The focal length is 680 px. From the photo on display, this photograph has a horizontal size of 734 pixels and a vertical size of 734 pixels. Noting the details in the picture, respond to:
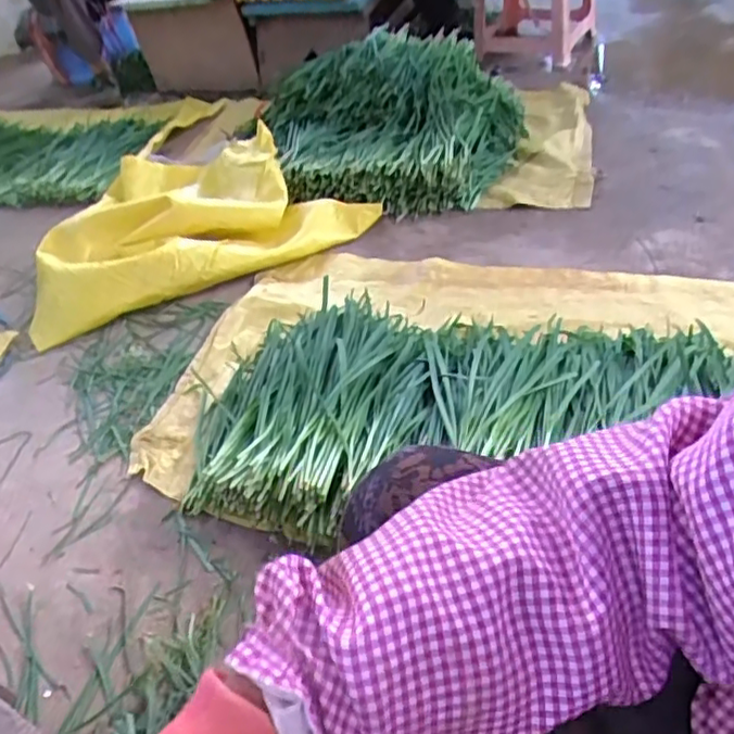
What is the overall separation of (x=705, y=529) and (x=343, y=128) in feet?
4.222

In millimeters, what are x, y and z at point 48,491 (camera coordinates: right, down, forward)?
(-442, 173, 939)

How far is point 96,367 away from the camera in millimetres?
1120

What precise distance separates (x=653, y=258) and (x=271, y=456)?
0.756 meters

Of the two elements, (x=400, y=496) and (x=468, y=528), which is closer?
(x=468, y=528)

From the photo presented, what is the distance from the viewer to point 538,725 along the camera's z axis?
0.981ft

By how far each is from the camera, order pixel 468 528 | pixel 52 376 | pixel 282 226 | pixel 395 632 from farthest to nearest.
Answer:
pixel 282 226, pixel 52 376, pixel 468 528, pixel 395 632

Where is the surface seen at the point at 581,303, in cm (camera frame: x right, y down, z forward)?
(33.9, -10.0, 107.0)

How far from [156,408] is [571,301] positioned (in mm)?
668

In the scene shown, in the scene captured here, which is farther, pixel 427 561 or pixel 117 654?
pixel 117 654

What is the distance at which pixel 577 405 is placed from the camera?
0.775 metres

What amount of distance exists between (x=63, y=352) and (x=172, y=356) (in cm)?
21.0

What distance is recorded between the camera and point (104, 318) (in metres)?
1.191

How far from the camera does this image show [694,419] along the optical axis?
341mm

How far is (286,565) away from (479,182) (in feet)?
3.912

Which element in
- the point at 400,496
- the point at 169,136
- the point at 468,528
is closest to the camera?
the point at 468,528

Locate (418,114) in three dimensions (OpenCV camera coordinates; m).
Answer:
(0.106, -0.518, 1.388)

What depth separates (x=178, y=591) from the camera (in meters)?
0.791

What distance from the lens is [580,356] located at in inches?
33.73

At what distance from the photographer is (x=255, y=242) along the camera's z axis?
1255mm

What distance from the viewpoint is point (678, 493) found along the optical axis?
29.8cm

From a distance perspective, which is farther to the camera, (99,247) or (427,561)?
(99,247)

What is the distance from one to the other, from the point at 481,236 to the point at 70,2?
128.1 centimetres
